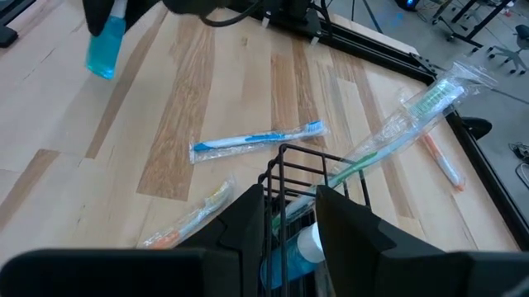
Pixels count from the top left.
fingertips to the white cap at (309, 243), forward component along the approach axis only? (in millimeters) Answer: 41 millimeters
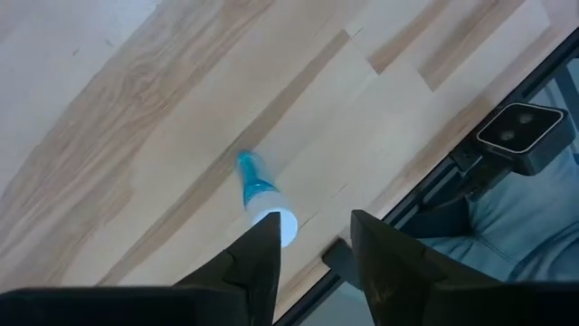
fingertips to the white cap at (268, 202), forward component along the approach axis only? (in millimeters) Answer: 30 millimeters
